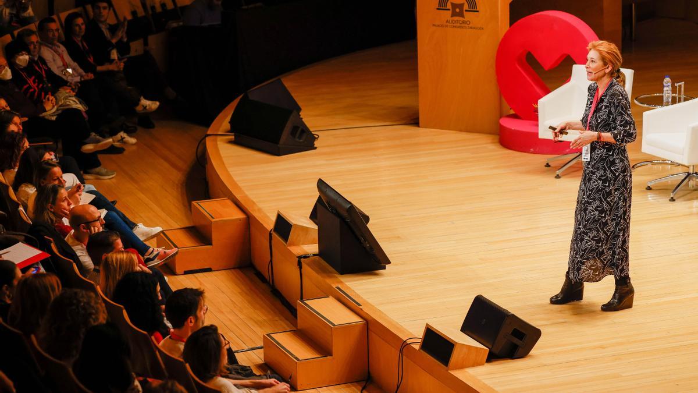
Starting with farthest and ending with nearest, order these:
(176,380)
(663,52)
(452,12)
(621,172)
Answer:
(663,52) → (452,12) → (621,172) → (176,380)

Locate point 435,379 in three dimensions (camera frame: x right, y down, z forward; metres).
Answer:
(0.35, 0.74, 7.69)

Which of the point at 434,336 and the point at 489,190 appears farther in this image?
the point at 489,190

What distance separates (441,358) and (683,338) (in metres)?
1.06

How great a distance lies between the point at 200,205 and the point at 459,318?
3.76 m

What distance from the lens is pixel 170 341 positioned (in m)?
7.17

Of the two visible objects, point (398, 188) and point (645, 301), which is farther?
point (398, 188)

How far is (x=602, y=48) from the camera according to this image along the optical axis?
317 inches

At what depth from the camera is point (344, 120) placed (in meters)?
15.4

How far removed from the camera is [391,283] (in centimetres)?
923

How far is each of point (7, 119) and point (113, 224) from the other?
1.28 metres

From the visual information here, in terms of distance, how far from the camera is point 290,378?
8.67m

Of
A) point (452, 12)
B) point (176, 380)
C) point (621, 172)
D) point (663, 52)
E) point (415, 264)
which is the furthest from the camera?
point (663, 52)

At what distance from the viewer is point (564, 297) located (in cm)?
861

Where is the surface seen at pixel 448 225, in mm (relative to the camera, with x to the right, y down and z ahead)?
(561, 161, 10687)

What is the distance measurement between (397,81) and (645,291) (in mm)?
9305

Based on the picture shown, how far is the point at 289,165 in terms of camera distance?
518 inches

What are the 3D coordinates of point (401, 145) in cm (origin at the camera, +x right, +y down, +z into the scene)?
(38, -37, 1384)

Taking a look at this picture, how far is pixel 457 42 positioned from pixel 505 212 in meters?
3.28

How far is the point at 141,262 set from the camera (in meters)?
8.83

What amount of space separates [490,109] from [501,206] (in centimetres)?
305

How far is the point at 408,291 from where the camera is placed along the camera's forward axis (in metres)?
9.02

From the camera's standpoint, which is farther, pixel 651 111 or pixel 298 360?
pixel 651 111
